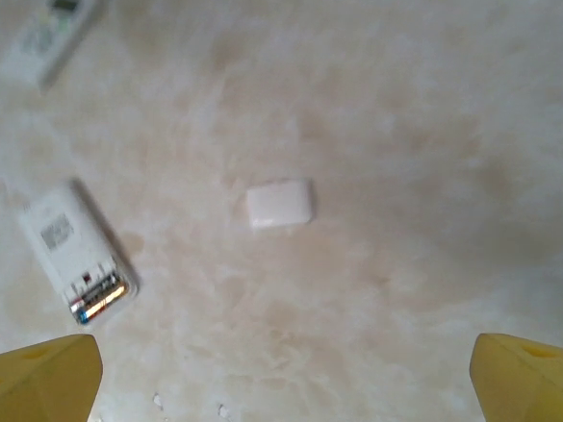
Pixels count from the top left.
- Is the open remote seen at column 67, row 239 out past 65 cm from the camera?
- No
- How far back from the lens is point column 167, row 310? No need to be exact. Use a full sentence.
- Measured from the camera, point column 167, row 310 is 30 cm away.
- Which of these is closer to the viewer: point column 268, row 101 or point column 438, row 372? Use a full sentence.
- Of point column 268, row 101 and point column 438, row 372, the camera is closer to point column 438, row 372.
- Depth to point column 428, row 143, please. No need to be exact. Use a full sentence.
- Point column 428, row 143 has a depth from the camera of 33 cm.
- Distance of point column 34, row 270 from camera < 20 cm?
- No
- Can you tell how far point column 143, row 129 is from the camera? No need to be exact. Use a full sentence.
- Along the camera's viewing axis, point column 143, row 129 is 37 cm out.
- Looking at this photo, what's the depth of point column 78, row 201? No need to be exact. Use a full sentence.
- In camera coordinates, point column 78, row 201 has a depth of 33 cm.
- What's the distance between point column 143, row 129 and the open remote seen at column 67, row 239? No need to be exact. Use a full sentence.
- The real-world distance between point column 143, row 129 and the open remote seen at column 67, row 239 is approximately 12 cm.
